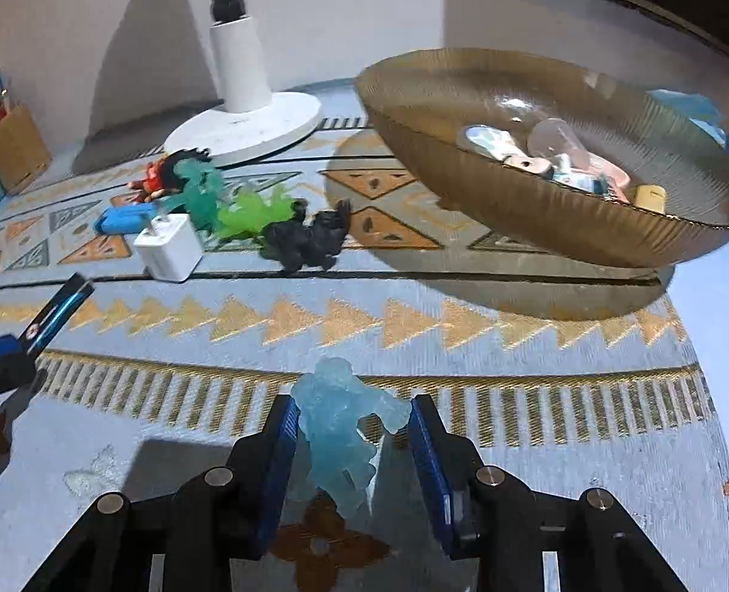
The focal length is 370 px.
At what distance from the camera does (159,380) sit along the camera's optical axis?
0.489ft

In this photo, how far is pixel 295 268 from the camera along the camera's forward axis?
0.623 ft

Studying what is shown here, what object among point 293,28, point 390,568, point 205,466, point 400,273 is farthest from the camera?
point 293,28

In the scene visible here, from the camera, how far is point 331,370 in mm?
130

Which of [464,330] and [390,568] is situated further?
[464,330]

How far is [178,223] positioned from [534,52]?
0.401 m

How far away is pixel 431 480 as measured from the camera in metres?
0.080

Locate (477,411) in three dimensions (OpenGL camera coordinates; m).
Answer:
(0.044, -0.044, -0.133)

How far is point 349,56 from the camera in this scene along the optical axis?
13.87 inches

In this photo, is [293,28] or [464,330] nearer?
[464,330]

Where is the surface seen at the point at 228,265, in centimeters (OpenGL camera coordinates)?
(-7.6, 1.8, -19.8)

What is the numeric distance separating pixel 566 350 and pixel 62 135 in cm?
68.2

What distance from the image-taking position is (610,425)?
12.2 centimetres

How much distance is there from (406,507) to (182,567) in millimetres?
83

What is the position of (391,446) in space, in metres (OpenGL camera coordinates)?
(0.010, -0.054, -0.126)

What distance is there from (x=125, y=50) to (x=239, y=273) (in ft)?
1.347

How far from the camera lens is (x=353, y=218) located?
0.219 meters

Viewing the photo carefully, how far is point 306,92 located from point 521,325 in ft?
1.180

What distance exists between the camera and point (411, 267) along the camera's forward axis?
18.8cm

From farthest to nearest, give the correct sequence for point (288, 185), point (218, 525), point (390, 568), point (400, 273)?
point (288, 185)
point (400, 273)
point (390, 568)
point (218, 525)

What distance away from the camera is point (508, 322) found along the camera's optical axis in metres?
0.161

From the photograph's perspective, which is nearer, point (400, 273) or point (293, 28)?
point (400, 273)

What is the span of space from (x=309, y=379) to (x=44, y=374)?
0.546 ft
